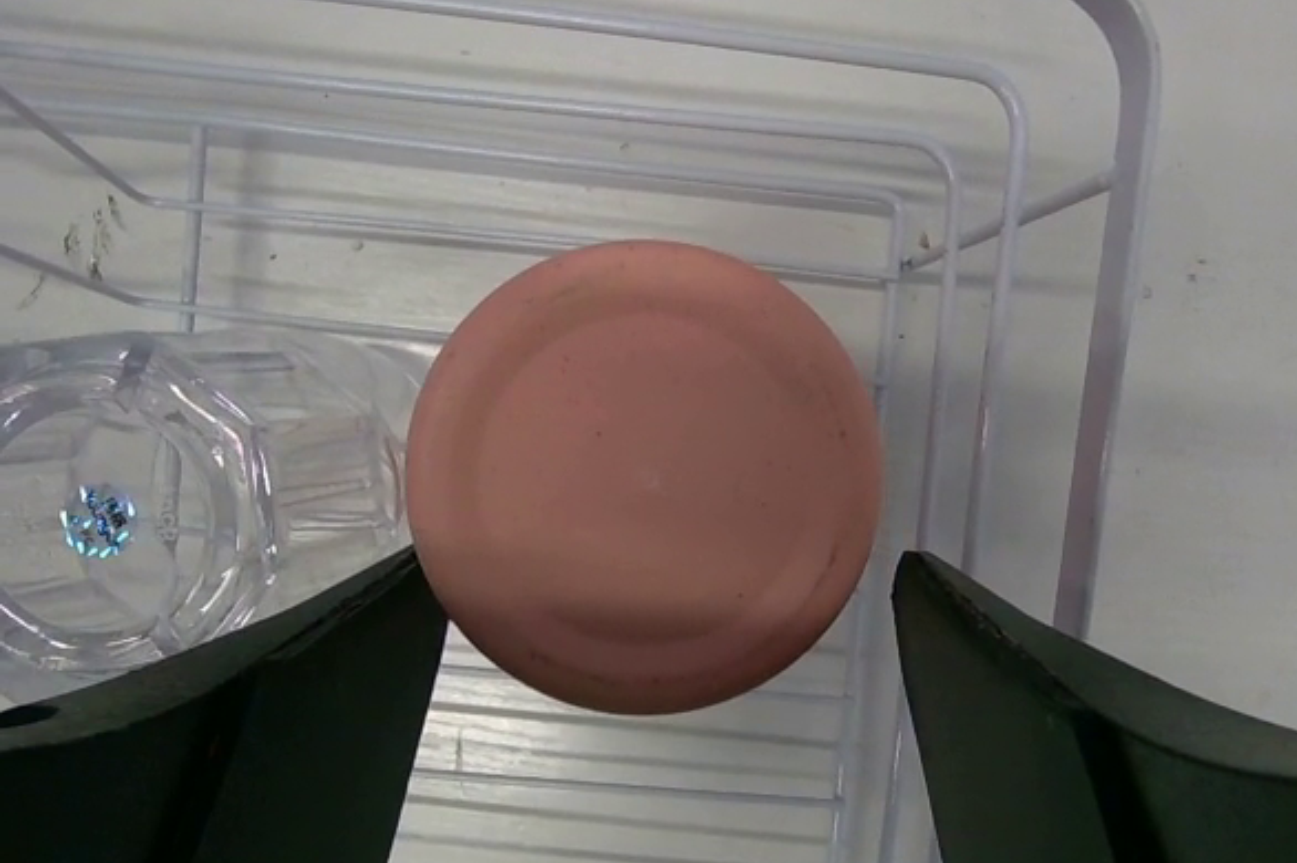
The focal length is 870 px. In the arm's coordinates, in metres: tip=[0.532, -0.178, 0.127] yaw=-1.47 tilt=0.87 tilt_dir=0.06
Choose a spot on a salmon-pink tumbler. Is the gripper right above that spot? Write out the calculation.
Salmon-pink tumbler: at (645, 470)
Spot straight below the gripper: (670, 566)
Gap right in the image ≈ -0.003 m
Gap up in the image ≈ 0.017 m
Image right, in the arm's axes = (cos(yaw), sin(yaw)) = (cos(-1.47), sin(-1.47)) = (0.101, -0.995)
Image up, in the arm's axes = (-sin(yaw), cos(yaw)) = (0.995, 0.101)
Move = gap right * image right + gap up * image up = -0.003 * (0.101, -0.995) + 0.017 * (0.995, 0.101) = (0.017, 0.005) m
Target = tip + move = (0.532, -0.178) + (0.017, 0.005) = (0.549, -0.173) m
Distance to move = sqrt(0.017^2 + 0.005^2) = 0.018 m
Lined up (within 0.02 m)? 0.018 < 0.02, so yes
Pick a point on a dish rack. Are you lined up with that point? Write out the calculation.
Dish rack: at (1118, 260)
Spot straight below the gripper: (670, 566)
Gap right in the image ≈ 0.075 m
Gap up in the image ≈ 0.053 m
Image right, in the arm's axes = (cos(yaw), sin(yaw)) = (cos(-1.47), sin(-1.47)) = (0.101, -0.995)
Image up, in the arm's axes = (-sin(yaw), cos(yaw)) = (0.995, 0.101)
Move = gap right * image right + gap up * image up = 0.075 * (0.101, -0.995) + 0.053 * (0.995, 0.101) = (0.060, -0.069) m
Target = tip + move = (0.532, -0.178) + (0.060, -0.069) = (0.592, -0.247) m
Distance to move = sqrt(0.060^2 + (-0.069)^2) = 0.091 m
Lined up (within 0.02 m)? 0.091 >= 0.02, so no
